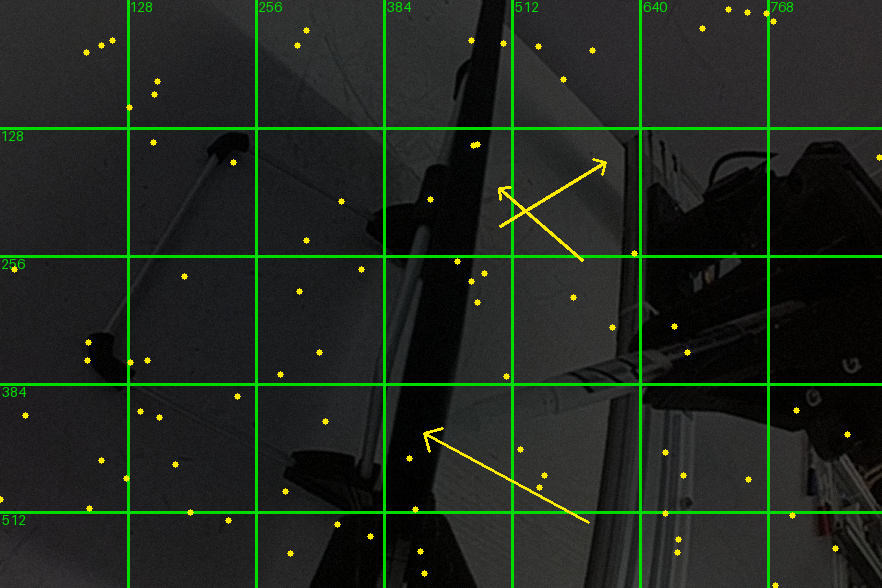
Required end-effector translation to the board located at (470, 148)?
1.2 cm right, 5.5 cm up, 3.4 cm forward
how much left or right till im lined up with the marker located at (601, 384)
5.4 cm right
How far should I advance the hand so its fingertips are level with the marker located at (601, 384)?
5.7 cm
